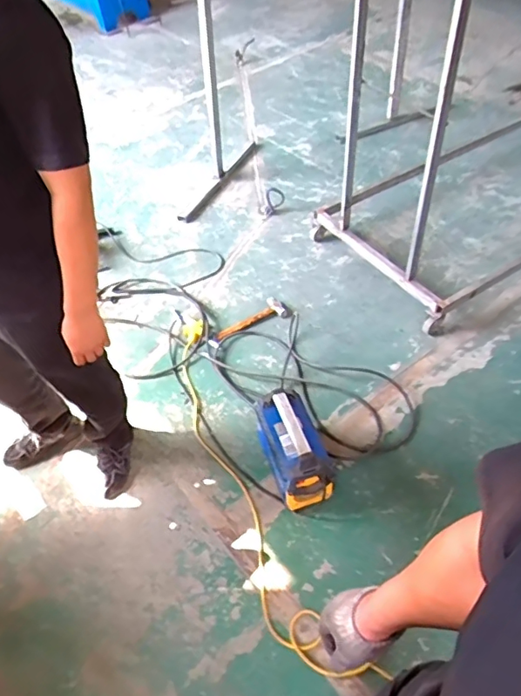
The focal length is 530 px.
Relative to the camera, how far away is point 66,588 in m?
1.525

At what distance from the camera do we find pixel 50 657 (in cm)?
142.4

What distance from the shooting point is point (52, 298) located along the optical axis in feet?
3.555

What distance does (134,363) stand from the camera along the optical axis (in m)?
2.159

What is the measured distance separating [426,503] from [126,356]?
126.1 centimetres

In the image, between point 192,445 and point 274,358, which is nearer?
point 192,445

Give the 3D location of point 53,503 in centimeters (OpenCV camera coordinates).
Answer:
(-67.9, 51.0, 175.3)

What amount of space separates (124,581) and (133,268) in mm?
1544

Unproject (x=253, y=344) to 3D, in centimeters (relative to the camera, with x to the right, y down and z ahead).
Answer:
(-3.0, -1.2, 217.5)

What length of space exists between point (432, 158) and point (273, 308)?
87.1 cm

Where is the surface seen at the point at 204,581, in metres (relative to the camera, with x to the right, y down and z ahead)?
(-0.162, 0.671, 1.537)

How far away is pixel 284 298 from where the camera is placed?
242.3 centimetres

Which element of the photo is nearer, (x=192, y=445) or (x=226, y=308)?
(x=192, y=445)

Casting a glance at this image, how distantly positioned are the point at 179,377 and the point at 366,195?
1467 millimetres

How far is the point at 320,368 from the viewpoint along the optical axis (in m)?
2.076

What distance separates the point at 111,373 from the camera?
1.572m

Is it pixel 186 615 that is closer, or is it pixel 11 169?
pixel 11 169

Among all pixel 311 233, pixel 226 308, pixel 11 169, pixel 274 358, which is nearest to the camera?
pixel 11 169

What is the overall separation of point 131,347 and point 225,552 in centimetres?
95.7

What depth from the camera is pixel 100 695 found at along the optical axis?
136.0cm

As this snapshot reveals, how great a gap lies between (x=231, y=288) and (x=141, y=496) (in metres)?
1.059

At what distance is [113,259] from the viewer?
271.5cm

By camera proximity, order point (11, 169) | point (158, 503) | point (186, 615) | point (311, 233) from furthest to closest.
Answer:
1. point (311, 233)
2. point (158, 503)
3. point (186, 615)
4. point (11, 169)
